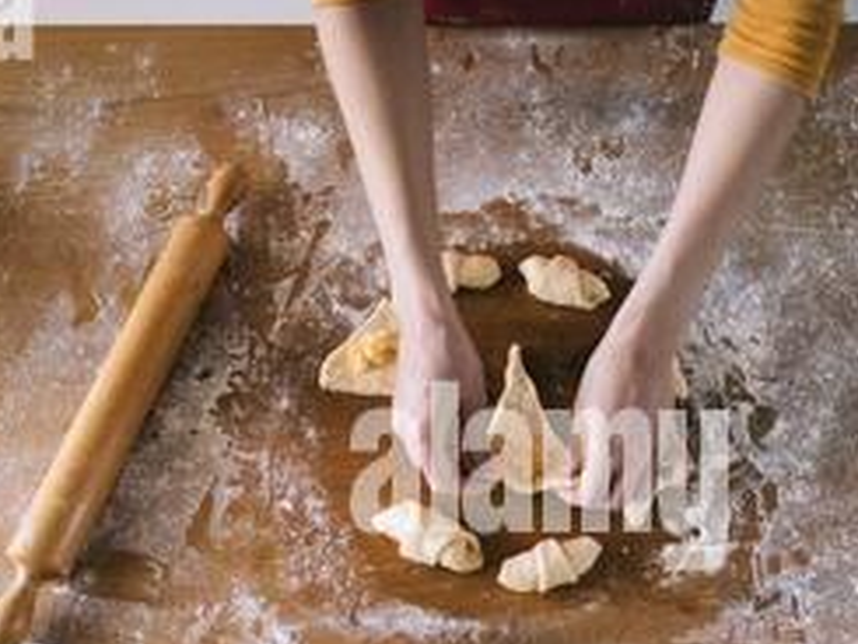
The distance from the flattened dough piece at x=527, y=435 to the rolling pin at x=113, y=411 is 0.33 m.
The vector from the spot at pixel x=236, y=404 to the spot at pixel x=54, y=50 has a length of 0.40 m.
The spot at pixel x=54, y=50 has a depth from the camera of 1.40 m.
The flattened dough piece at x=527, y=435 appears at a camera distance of 1.26 m.
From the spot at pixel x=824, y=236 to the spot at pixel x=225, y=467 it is 0.56 m.
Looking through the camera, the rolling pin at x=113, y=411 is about 1.22 m away.
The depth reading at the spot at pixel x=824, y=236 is 1.36 m.
